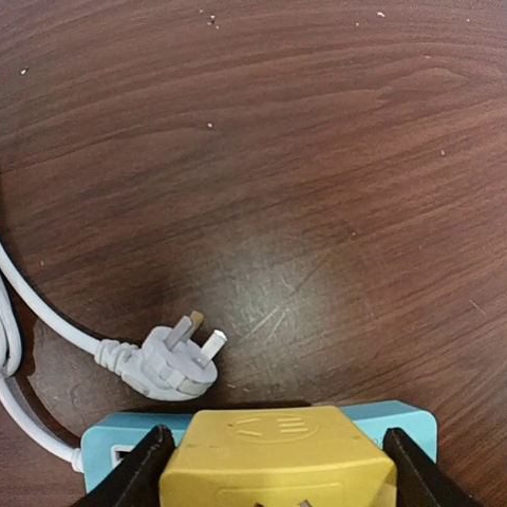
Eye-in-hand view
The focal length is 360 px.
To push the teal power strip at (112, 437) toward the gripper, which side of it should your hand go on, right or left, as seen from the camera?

left

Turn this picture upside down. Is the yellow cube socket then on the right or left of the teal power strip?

left

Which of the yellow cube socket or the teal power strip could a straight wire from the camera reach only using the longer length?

the teal power strip

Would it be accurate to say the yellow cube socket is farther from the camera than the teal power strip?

no

